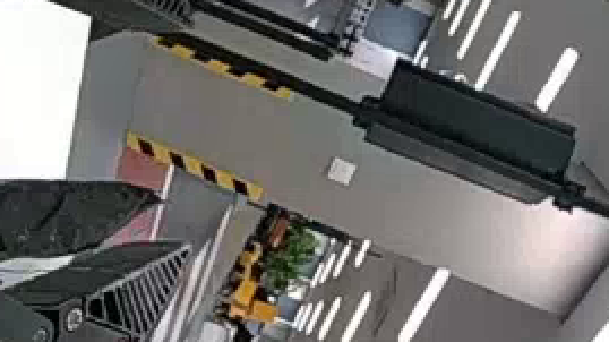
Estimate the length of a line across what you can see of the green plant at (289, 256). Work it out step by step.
Actual size ≈ 141.7 cm
Endpoints: (267, 285), (309, 232)
Apparent size = √((309 − 267)² + (285 − 232)²) = 68 px
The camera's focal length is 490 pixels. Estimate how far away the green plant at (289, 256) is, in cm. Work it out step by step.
Depth = focal length × actual size ÷ apparent size = 490 × 141.7 ÷ 68 = 1021.1 cm
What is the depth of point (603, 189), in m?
2.914
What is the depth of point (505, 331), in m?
3.405
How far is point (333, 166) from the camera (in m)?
2.576
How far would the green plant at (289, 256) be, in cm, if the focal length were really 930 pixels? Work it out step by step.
Depth = focal length × actual size ÷ apparent size = 930 × 141.7 ÷ 68 = 1938.0 cm
